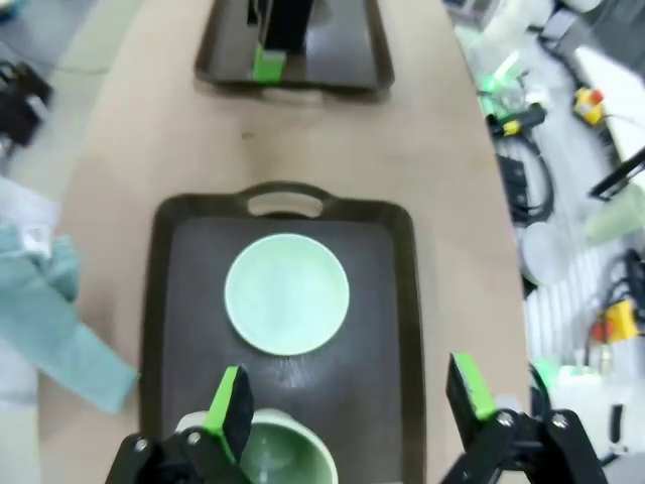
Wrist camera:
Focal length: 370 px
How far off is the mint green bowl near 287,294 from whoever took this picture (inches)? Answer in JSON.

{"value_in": 13}

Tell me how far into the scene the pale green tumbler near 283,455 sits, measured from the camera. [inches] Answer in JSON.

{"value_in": 13}

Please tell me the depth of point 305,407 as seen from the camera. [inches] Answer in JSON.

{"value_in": 14}

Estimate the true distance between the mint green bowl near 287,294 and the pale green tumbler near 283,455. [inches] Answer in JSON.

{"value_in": 6}

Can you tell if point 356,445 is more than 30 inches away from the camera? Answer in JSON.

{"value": false}

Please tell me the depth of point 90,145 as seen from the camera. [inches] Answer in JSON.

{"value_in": 16}

